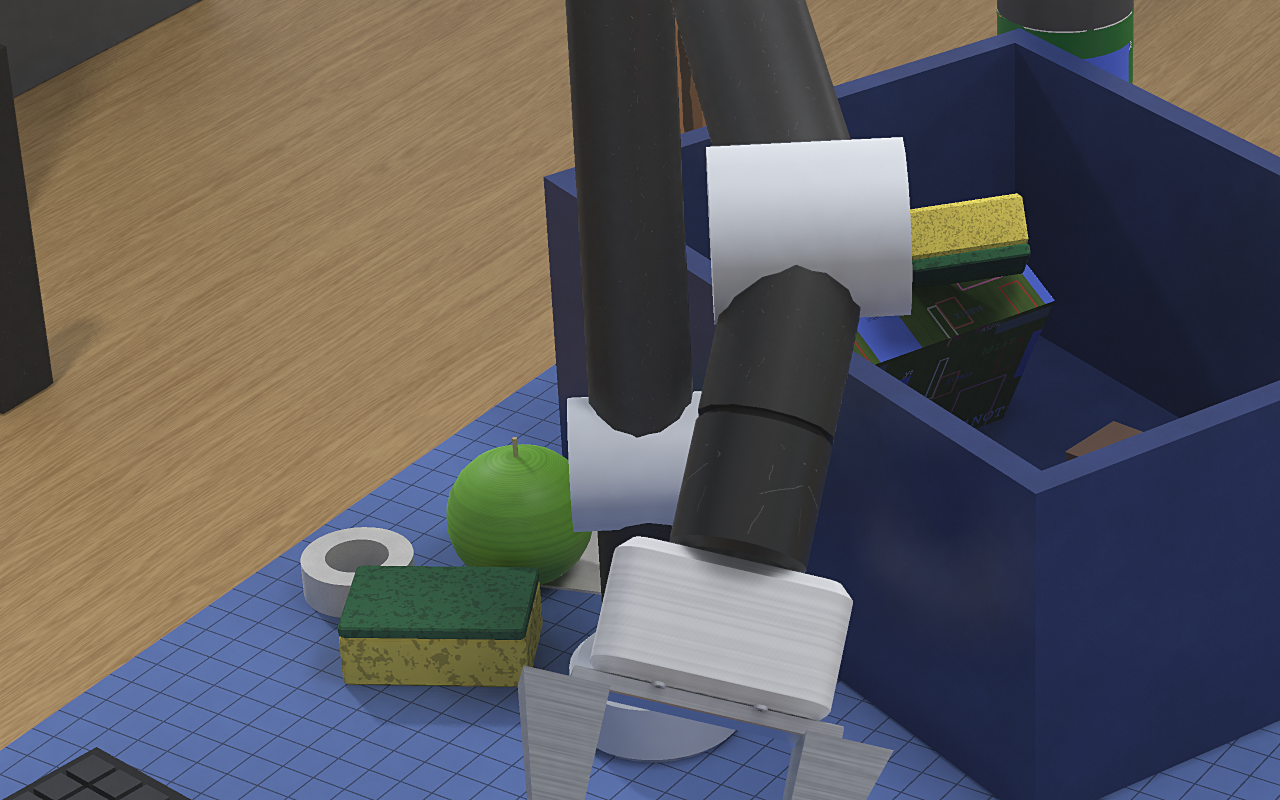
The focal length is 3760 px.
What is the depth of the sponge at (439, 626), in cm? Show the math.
Physical span ≈ 9.8 cm
Edge pixels: (338, 625), (541, 627)
Span in pixels = √((541 - 338)² + (627 - 625)²) = 203 px
Depth = focal length × physical span / span in pixels = 3760 × 9.8 / 203 = 181.5 cm
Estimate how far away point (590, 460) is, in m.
1.662
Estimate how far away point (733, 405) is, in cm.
123.6
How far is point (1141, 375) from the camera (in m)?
1.995
